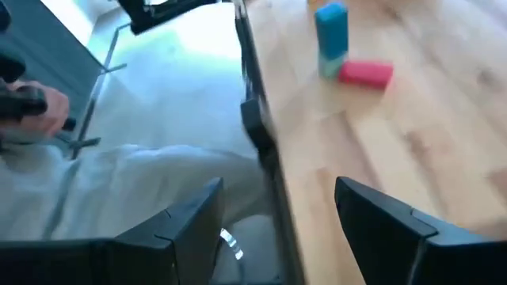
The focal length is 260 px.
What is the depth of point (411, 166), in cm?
26.0
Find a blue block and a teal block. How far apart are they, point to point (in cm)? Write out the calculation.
Blue block: pixel (331, 19), depth ≈ 28.8 cm
Teal block: pixel (329, 66), depth ≈ 34.3 cm
Difference in the image plane ≈ 4.0 cm
Depth difference = 34.3 - 28.8 = 5.5 cm
Distance = √(difference in the image plane² + depth difference²) = √(4.0² + 5.5²) = 6.8 cm
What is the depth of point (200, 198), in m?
0.084
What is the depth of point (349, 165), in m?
0.281
